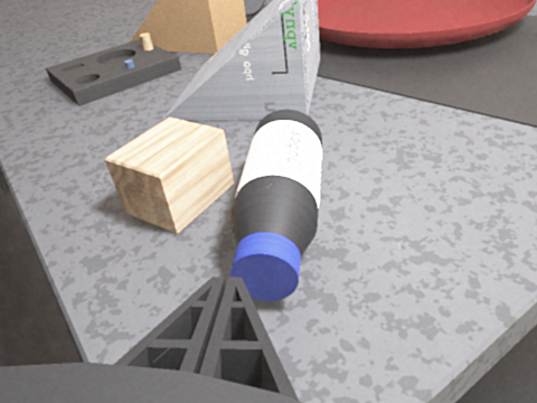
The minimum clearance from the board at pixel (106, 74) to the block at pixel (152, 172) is 0.17 metres.
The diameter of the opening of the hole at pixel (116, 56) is 0.04 metres.
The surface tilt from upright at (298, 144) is 61°.
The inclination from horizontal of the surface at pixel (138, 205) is 90°.
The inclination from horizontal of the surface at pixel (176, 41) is 90°.
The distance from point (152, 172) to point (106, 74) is 0.25 metres.
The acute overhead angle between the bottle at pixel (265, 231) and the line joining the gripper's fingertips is 85°.
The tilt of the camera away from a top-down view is 53°.
